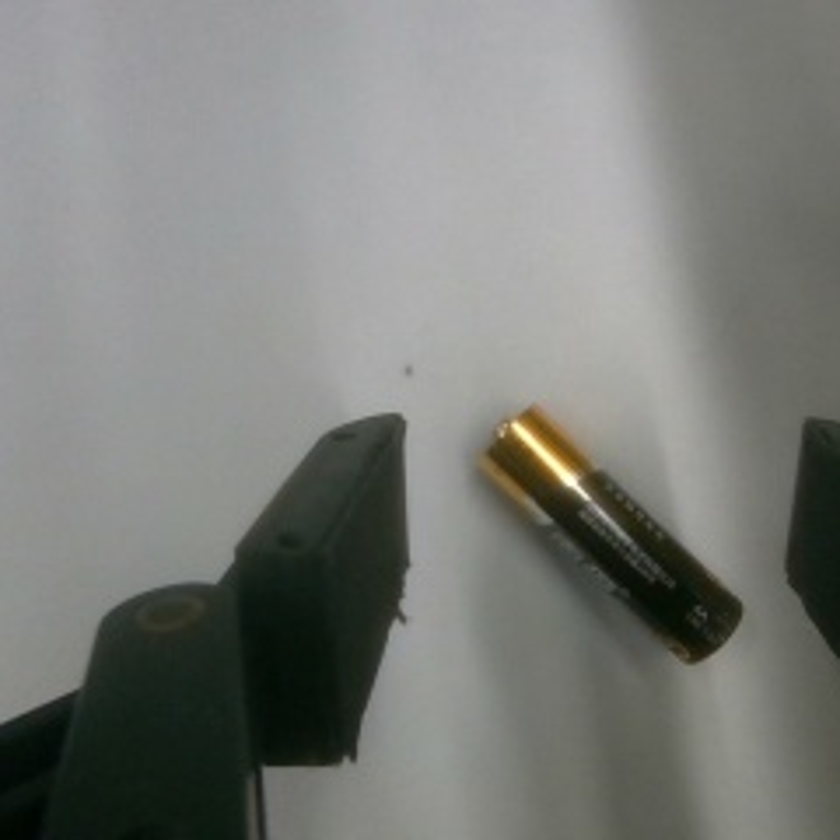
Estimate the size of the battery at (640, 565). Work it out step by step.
Actual span ≈ 4.9 cm
Opposite edges: (497, 430), (720, 642)
Apparent span = sqrt((720 - 497)^2 + (642 - 430)^2) = 308 px
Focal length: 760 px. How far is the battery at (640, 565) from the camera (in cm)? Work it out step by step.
Distance from the camera = focal length * actual span / apparent span = 760 * 4.9 / 308 = 12.1 cm
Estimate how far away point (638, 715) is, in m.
0.131
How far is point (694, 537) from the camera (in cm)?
13.7
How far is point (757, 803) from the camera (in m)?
0.131
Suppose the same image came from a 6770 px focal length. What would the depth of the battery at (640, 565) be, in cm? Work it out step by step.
Distance from the camera = focal length * actual span / apparent span = 6770 * 4.9 / 308 = 107.7 cm
